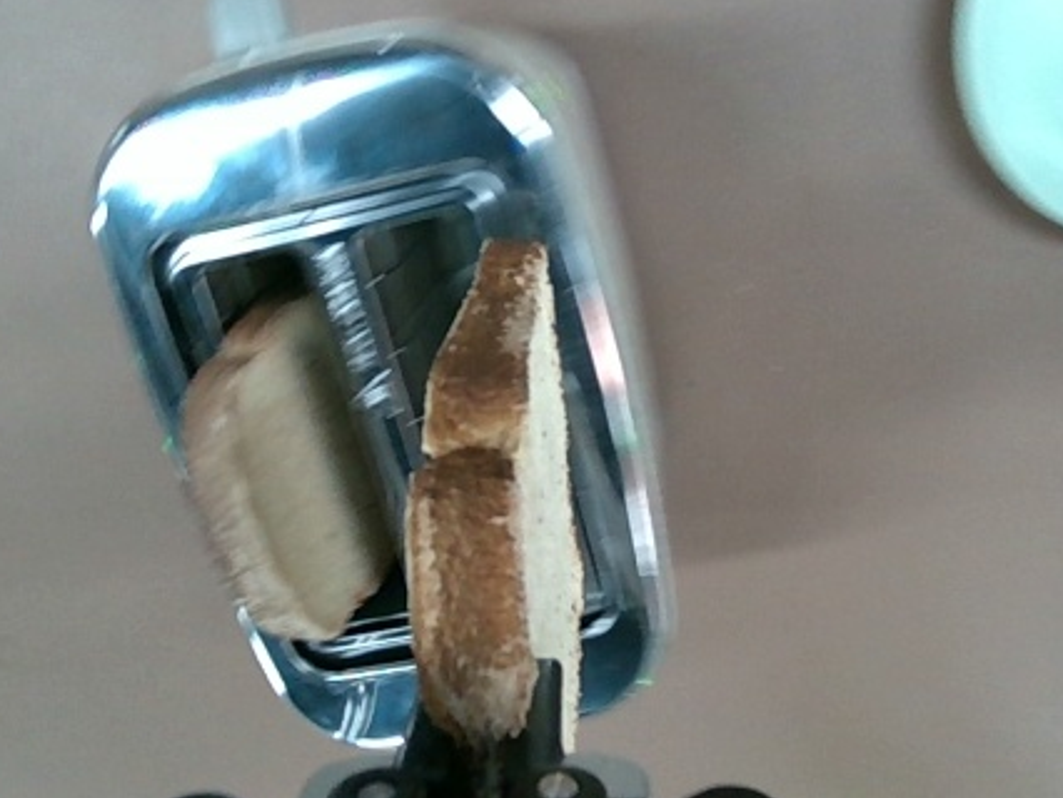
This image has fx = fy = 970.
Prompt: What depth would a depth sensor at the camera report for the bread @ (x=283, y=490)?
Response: Roughly 292mm from the viewpoint.

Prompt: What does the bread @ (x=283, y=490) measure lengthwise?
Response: Roughly 101mm.

